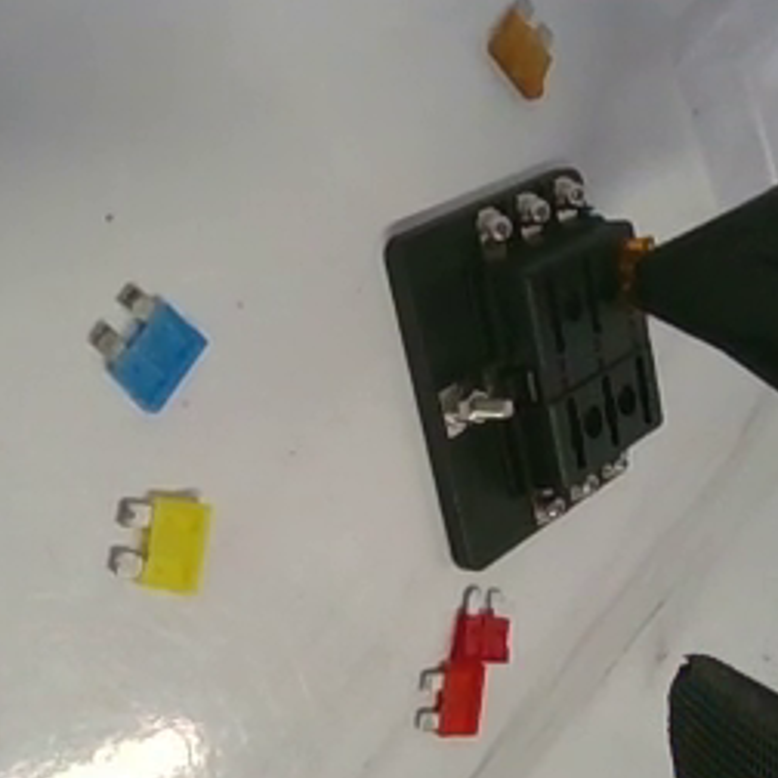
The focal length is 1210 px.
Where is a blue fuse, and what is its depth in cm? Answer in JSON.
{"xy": [158, 350], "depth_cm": 23.7}
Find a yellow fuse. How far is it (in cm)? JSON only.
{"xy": [165, 520], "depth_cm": 24.3}
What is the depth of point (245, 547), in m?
0.26
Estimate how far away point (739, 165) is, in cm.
36.7
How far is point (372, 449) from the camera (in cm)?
28.1
